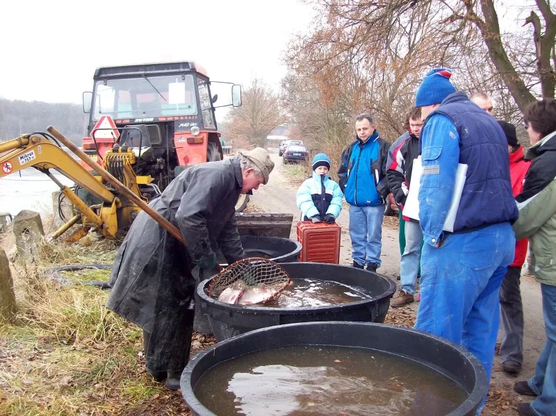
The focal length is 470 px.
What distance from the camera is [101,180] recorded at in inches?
264

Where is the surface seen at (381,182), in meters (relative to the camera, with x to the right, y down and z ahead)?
(1.13, -0.27, 5.06)

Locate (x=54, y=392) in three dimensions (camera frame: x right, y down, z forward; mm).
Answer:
(-1496, 1233, 3113)

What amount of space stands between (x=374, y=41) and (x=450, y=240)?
7086 mm

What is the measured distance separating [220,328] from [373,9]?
7.40 metres

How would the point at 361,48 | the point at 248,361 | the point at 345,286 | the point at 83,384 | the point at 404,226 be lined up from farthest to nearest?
the point at 361,48 → the point at 404,226 → the point at 345,286 → the point at 83,384 → the point at 248,361

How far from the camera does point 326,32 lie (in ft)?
30.1

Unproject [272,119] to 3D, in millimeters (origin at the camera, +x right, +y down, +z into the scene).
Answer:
(-540, -8130, 42500)

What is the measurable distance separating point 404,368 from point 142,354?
89.6 inches

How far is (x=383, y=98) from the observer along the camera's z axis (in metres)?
11.5

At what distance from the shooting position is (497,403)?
120 inches

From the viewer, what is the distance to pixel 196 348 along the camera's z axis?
157 inches

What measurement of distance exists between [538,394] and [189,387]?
242 cm

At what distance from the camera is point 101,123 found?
7.29 meters

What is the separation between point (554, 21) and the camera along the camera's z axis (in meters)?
6.80

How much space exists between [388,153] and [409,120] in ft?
1.52

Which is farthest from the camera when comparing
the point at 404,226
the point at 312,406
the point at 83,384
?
the point at 404,226

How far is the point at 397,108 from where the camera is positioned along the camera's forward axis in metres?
11.5

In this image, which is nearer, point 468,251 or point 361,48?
point 468,251

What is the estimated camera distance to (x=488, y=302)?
2592 millimetres

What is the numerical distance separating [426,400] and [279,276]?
5.52 feet

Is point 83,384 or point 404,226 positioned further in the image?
point 404,226
